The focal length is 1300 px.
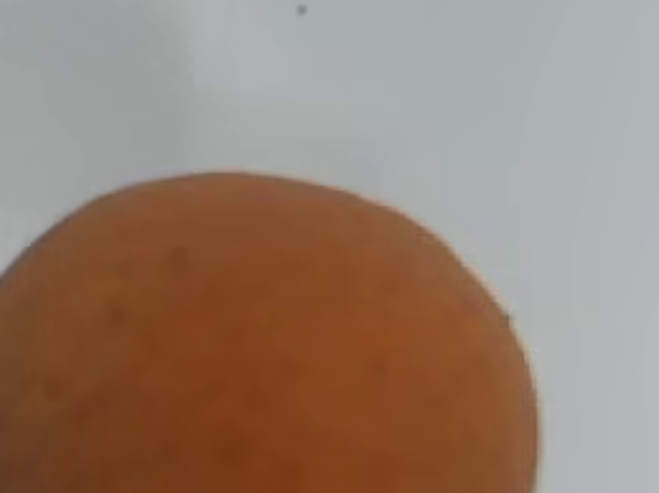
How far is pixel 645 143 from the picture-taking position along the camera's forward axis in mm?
286

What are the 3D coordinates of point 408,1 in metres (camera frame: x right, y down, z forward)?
(0.017, -0.053, 0.292)

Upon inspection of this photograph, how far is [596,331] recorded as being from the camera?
286mm

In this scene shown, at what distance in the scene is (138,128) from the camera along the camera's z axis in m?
0.299

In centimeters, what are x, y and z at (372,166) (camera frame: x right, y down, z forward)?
(0.9, -1.8, 29.2)

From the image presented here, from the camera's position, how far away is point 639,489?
28.5 centimetres

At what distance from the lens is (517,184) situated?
28.8cm

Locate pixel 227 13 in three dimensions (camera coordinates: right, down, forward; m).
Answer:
(-0.023, -0.052, 0.297)

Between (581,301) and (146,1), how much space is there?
11.8cm

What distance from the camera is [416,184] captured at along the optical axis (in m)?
0.291

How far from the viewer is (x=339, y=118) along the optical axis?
0.961 ft

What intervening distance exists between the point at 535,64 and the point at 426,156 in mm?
30

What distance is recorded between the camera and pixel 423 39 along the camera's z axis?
29.1 cm

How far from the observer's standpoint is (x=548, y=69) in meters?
0.288
